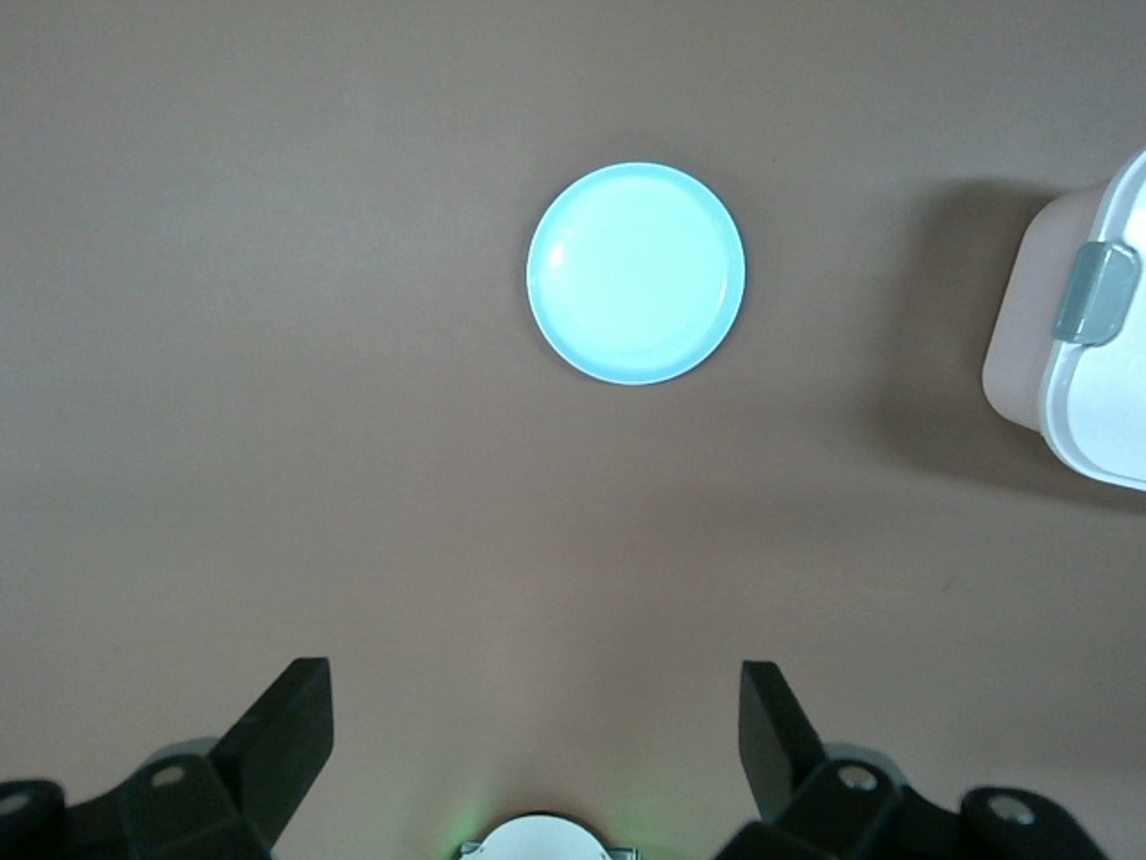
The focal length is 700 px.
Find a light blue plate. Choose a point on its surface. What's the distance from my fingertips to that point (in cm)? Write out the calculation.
Where the fingertips would meet: at (535, 700), depth ≈ 16.4 cm
Light blue plate: at (634, 269), depth ≈ 60.3 cm
Ahead = object depth - fingertip depth = 60.3 - 16.4 = 43.9 cm
Right of the fingertips ≈ 5.9 cm
Down from the fingertips ≈ -20.8 cm
Distance = √(ahead² + right² + down²) = √(43.9² + 5.9² + (-20.8)²) = 48.9 cm
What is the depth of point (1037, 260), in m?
0.543
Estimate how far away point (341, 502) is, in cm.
66.3
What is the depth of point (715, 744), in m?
0.696
